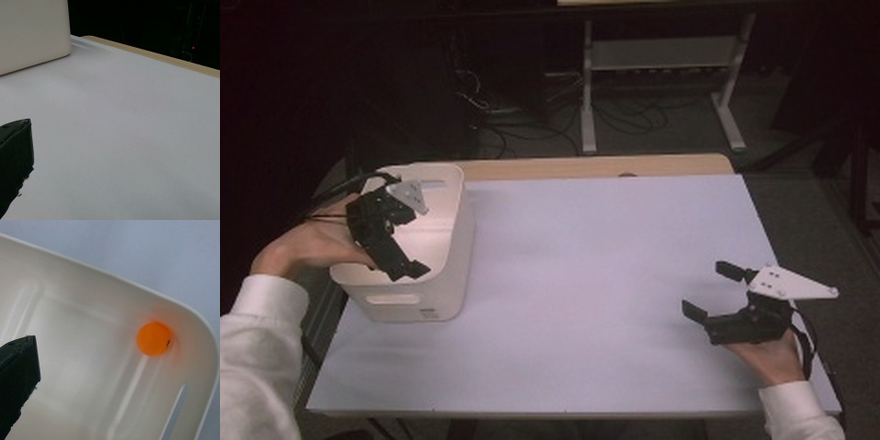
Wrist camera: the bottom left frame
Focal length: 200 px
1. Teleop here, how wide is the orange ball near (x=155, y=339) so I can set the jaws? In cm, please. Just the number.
4.2
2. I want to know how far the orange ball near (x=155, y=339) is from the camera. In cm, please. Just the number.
25.9
